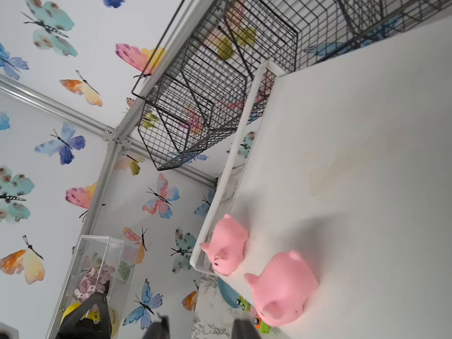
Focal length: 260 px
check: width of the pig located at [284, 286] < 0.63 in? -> no
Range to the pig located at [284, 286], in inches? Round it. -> roughly 6 in
